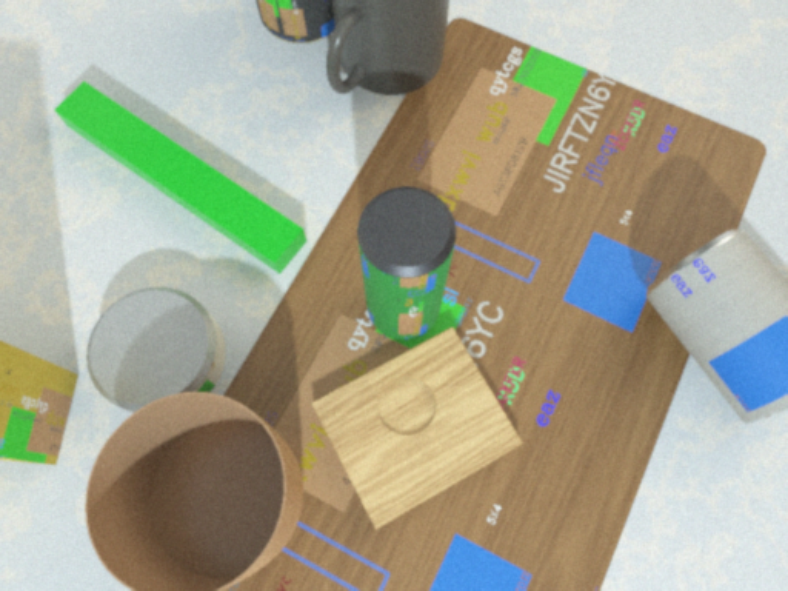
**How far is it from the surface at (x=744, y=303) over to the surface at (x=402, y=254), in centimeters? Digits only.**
22

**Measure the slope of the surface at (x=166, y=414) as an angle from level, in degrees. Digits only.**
89

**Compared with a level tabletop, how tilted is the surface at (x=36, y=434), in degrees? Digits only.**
90

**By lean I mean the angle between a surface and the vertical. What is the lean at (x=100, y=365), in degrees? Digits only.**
89

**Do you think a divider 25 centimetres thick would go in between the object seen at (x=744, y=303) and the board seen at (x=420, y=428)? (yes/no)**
no

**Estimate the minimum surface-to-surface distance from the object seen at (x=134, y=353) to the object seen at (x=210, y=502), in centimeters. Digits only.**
1

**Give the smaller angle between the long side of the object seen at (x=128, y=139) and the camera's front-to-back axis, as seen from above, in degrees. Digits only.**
54

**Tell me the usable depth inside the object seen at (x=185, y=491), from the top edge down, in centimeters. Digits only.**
9

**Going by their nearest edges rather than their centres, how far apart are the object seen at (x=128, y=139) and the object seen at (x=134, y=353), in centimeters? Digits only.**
5

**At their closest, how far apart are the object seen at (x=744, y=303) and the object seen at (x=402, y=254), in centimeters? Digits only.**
14

